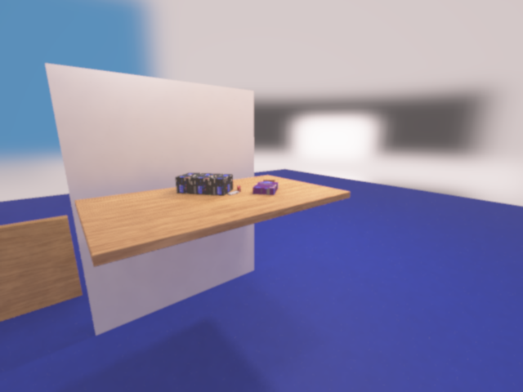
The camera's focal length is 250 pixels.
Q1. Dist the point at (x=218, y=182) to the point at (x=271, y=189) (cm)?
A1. 23.1

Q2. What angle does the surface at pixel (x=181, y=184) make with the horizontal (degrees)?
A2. 90

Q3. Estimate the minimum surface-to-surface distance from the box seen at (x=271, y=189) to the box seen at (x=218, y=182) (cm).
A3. 11.1

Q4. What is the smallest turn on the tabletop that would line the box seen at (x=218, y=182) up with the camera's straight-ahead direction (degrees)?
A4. 79

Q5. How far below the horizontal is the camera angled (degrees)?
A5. 14

